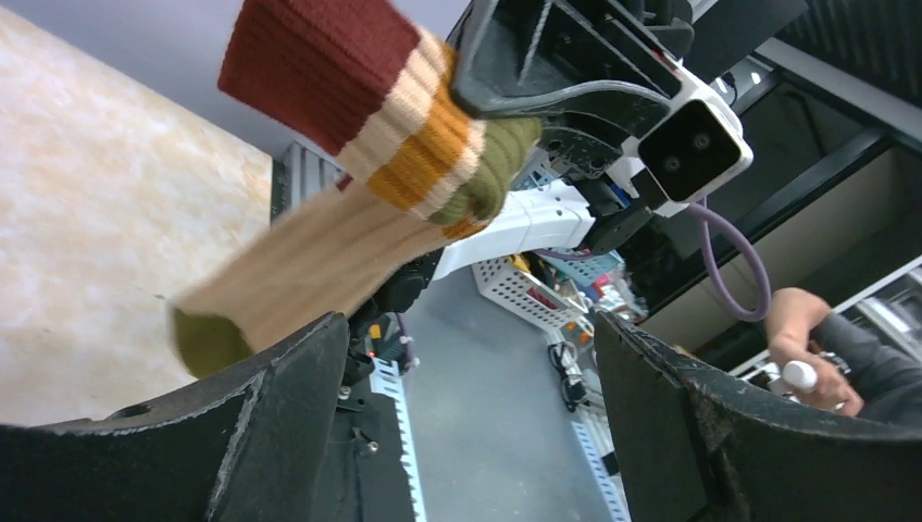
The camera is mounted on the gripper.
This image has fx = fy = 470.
**Question:** How far is the sock at <334, 65> from where the picture was taken?
**Answer:** 12.0cm

**Question:** My fingers vs the sock at <334, 65>: how far apart, left to right?
**Answer:** left: 3.5cm

